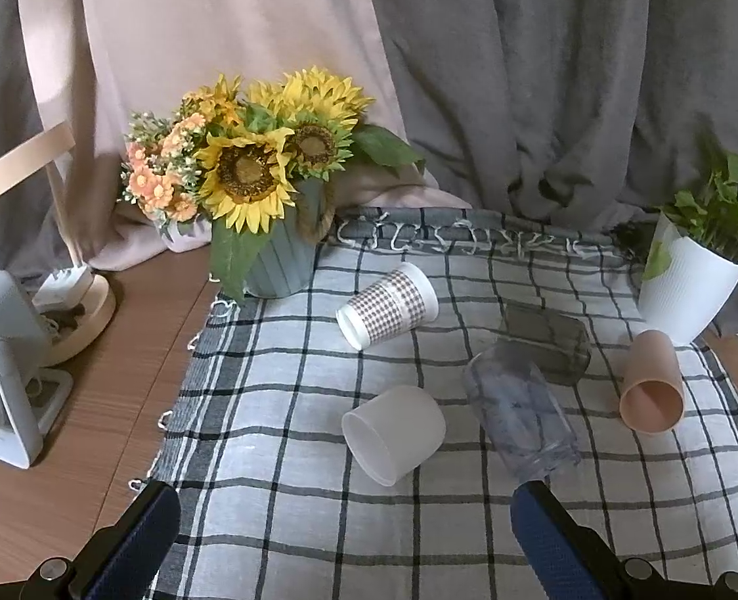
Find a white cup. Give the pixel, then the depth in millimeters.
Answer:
(393, 434), 284 millimeters

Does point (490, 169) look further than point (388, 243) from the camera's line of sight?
No

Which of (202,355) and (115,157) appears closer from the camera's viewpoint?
(202,355)

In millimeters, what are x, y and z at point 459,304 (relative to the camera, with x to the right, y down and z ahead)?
(113, 4, 494)

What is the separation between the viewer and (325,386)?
0.395m

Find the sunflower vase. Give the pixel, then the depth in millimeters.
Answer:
(278, 252), 458 millimeters

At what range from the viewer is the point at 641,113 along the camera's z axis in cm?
45.5

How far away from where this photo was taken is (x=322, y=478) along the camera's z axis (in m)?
0.317

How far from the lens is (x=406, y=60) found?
0.489 m

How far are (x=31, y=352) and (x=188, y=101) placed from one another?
30.8 cm

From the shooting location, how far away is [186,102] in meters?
0.324

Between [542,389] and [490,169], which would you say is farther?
[490,169]

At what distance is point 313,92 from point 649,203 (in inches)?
21.96

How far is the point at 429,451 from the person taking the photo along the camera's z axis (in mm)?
304

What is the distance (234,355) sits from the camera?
16.92 inches

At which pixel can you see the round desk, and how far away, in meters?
(101, 423), 0.361 meters

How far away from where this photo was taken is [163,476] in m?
0.310

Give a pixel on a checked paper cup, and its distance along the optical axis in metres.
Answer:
(388, 306), 0.413 metres

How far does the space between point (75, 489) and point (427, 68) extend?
25.14 inches

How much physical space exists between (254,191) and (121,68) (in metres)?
0.311

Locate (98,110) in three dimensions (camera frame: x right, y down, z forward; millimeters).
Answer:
(-423, -334, 498)
